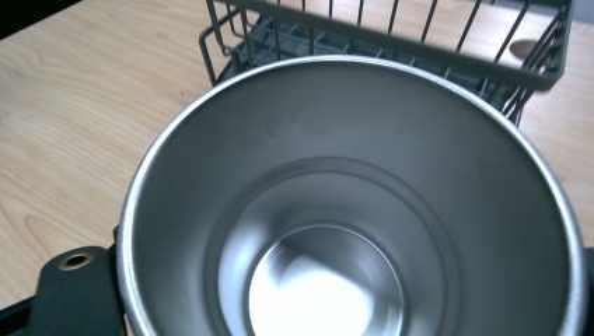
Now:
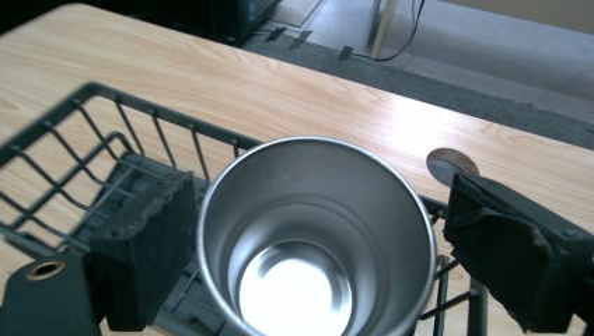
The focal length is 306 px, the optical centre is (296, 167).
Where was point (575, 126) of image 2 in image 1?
out of view
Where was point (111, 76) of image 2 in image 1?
out of view
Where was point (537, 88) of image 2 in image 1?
out of view
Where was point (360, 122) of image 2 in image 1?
[446, 21]
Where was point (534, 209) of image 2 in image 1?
on the gripper
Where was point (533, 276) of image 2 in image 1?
on the gripper
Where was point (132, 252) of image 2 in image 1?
on the gripper
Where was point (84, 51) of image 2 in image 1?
out of view
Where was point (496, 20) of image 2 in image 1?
out of view
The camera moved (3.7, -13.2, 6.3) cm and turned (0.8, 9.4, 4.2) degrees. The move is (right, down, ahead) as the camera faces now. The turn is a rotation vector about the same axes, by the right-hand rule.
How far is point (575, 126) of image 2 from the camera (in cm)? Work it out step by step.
Same point in image 1: out of view, so can't triangulate
Depth by eye: about 135.3 cm
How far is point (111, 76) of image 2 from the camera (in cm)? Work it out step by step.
Same point in image 1: out of view, so can't triangulate
Depth by eye: about 34.6 cm
